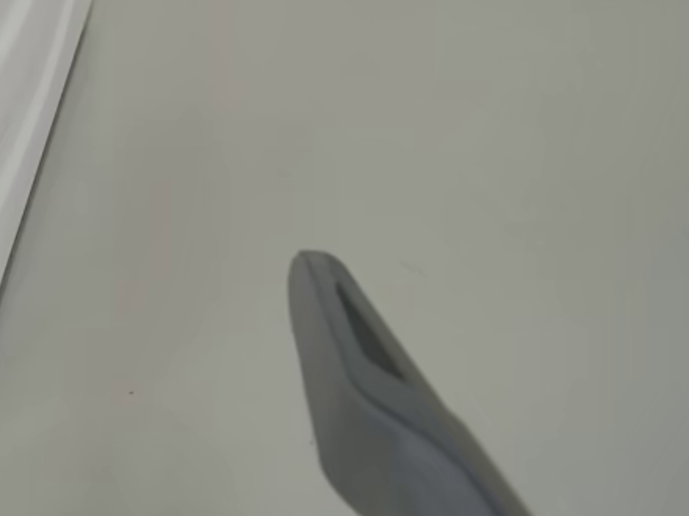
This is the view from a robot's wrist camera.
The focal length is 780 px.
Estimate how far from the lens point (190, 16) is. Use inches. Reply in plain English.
The distance from the camera to point (190, 16) is 26 inches.
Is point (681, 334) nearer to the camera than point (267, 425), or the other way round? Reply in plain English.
Looking at point (267, 425) and point (681, 334), the camera sits closer to point (267, 425).
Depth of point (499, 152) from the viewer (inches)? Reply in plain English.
Point (499, 152) is at a depth of 24 inches.
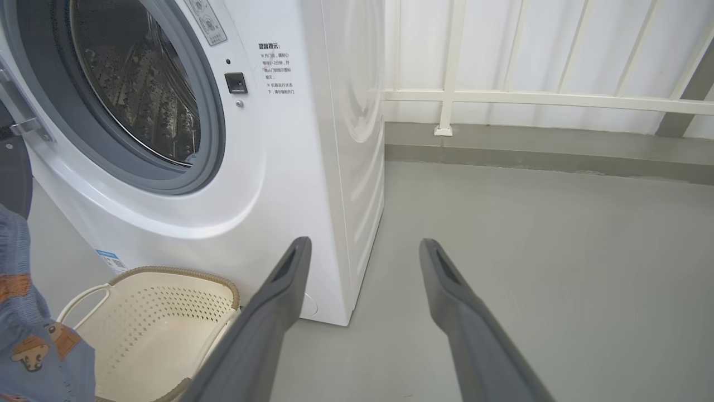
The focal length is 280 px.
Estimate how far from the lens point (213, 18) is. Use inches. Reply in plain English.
The distance from the camera to point (213, 18) is 10 inches.
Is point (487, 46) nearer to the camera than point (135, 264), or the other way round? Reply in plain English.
Looking at point (135, 264) and point (487, 46), the camera sits closer to point (135, 264).
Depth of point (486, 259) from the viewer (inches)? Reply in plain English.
Point (486, 259) is at a depth of 25 inches.
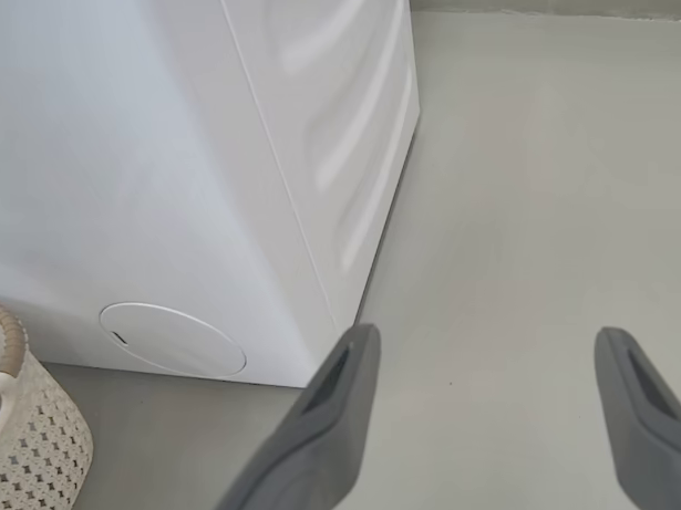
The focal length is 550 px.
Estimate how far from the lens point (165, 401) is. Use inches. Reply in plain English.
The distance from the camera to point (165, 401) is 20 inches.
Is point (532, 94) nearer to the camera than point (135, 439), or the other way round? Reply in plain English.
Looking at point (135, 439) and point (532, 94), the camera sits closer to point (135, 439).
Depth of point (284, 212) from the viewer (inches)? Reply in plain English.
Point (284, 212) is at a depth of 14 inches.
